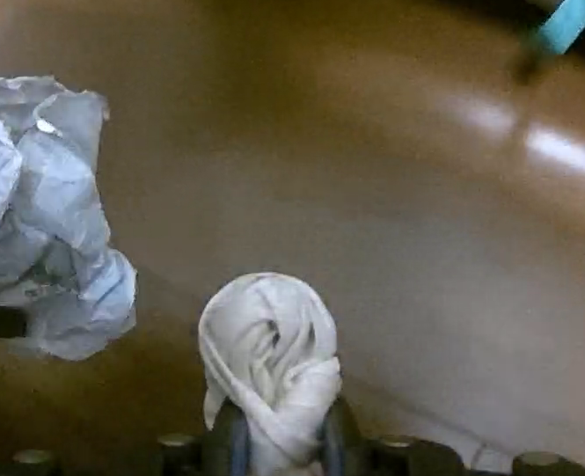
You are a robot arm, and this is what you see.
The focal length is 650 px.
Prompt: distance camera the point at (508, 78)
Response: Its depth is about 371 millimeters.

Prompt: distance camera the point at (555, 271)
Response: Its depth is about 343 millimeters.

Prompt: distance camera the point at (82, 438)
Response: Its depth is about 355 millimeters.

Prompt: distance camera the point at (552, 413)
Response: Its depth is about 326 millimeters.

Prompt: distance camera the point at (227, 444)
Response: Its depth is about 111 millimeters.

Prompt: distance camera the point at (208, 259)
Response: Its depth is about 369 millimeters.

